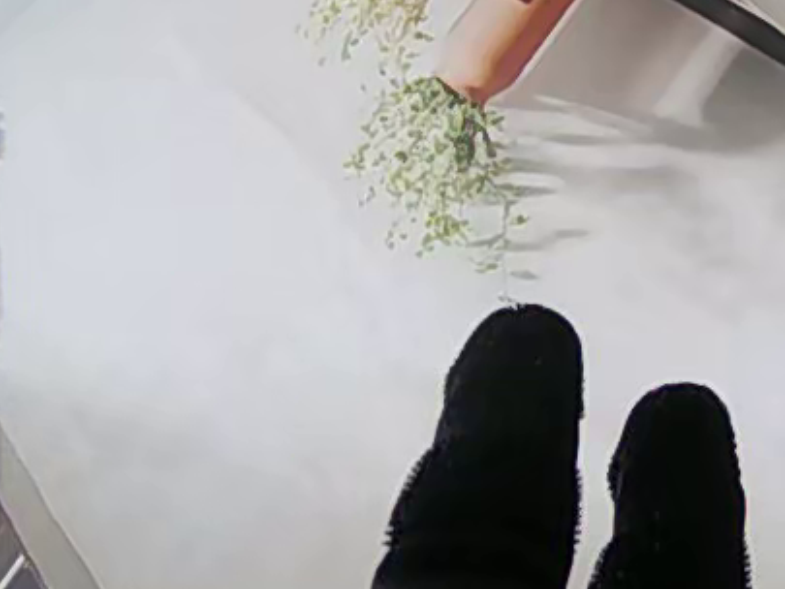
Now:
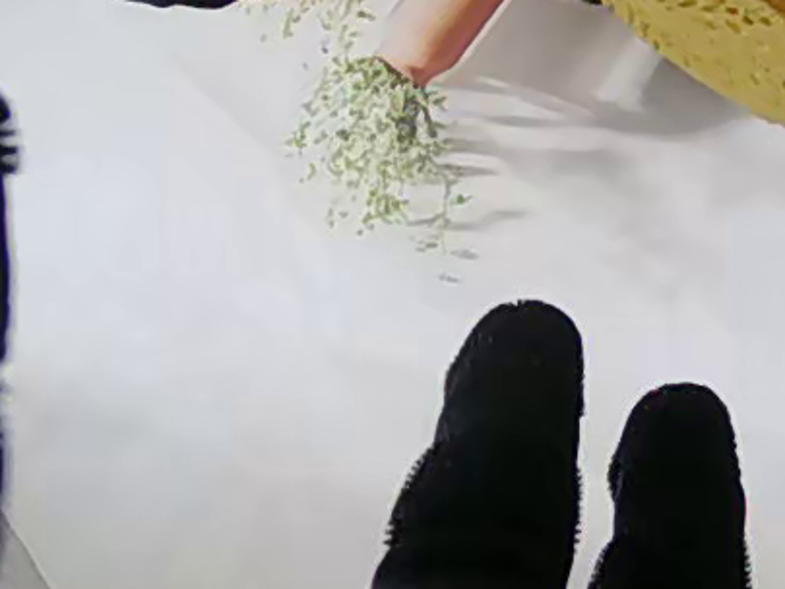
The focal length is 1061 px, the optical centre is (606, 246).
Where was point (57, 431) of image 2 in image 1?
[120, 450]
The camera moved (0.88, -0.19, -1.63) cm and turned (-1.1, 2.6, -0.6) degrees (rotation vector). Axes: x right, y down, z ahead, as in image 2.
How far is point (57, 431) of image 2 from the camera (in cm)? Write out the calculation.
Same point in image 1: (120, 450)
Lens distortion: small
Without the rotation = (120, 450) rotated by (1.1, -2.6, 0.6) degrees = (60, 428)
Disparity in x = 60 - 57 = 3 px, too small to triangulate
Depth by eye: about 85.7 cm
